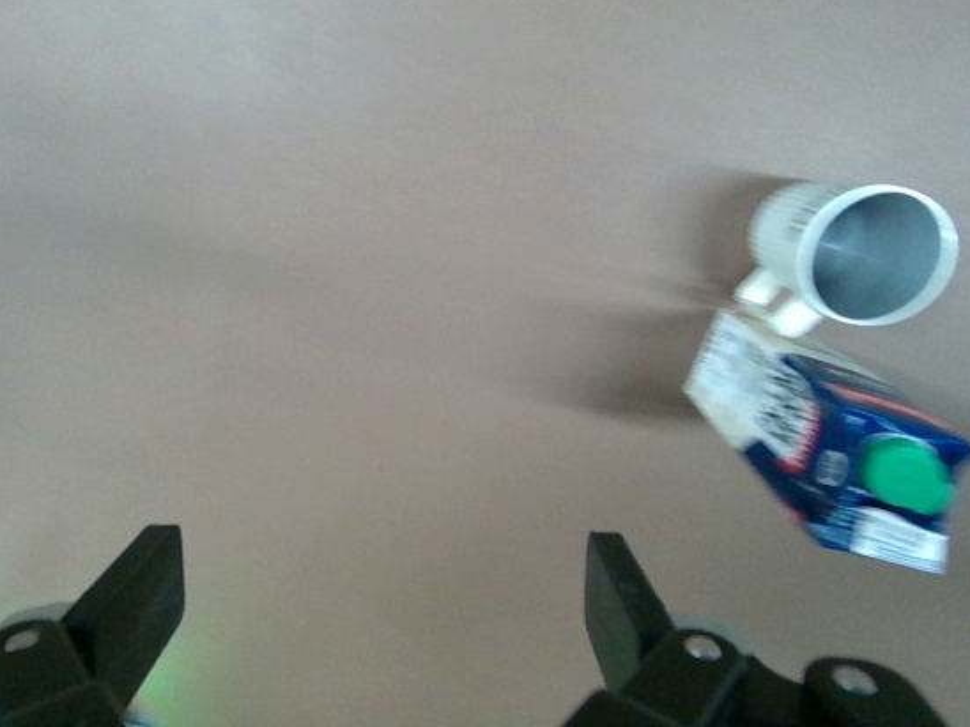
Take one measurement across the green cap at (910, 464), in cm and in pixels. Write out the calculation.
Real span ≈ 3.3 cm
Edge pixels: (897, 504), (919, 439)
Span in the image = √((919 - 897)² + (504 - 439)²) = 69 px
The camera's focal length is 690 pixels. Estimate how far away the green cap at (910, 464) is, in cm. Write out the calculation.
Depth = focal length · real span / span in the image = 690 · 3.3 / 69 = 33.0 cm
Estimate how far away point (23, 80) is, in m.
0.528
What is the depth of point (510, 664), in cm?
60.3
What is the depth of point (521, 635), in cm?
59.4
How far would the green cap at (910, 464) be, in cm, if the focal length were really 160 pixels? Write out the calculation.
Depth = focal length · real span / span in the image = 160 · 3.3 / 69 = 7.7 cm
